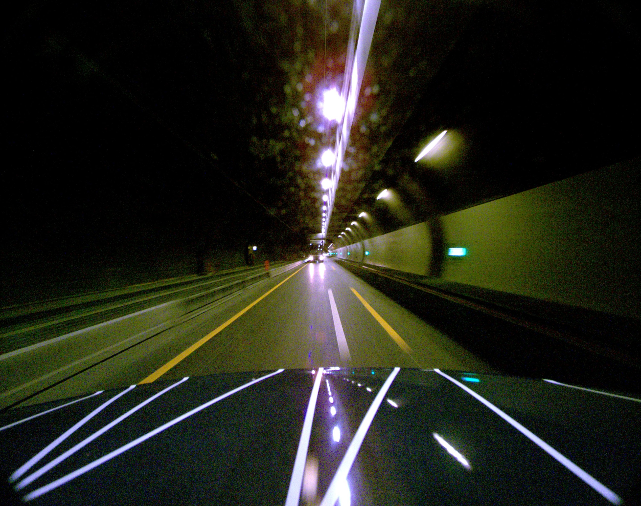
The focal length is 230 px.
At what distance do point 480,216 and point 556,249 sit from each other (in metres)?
2.73

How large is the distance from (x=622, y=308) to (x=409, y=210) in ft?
31.7

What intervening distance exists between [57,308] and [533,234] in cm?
1550

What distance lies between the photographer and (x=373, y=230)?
23.2 metres

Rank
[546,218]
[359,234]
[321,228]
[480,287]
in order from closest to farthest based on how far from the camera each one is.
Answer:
[546,218]
[480,287]
[359,234]
[321,228]

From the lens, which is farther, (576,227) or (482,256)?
(482,256)

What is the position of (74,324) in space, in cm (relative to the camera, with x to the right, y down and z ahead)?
(-659, 183, 600)

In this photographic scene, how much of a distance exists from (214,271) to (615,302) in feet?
70.2

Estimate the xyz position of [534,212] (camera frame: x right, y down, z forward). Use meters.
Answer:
(5.79, -1.16, 6.14)

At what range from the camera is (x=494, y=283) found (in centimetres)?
755

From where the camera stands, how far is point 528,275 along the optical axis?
251 inches

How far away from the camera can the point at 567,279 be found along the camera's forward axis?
539 cm

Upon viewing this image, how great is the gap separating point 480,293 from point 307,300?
6217mm

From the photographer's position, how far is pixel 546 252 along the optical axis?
595 cm

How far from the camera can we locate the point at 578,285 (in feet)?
16.9

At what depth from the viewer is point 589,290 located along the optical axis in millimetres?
4918

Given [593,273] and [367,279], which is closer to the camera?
[593,273]

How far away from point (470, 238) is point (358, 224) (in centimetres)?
1825

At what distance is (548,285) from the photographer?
579cm

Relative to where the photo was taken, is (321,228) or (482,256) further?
(321,228)

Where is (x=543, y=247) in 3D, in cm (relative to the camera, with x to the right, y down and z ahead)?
(591, -21, 599)

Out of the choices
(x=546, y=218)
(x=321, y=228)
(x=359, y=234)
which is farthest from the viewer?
(x=321, y=228)

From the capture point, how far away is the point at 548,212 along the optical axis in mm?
5771
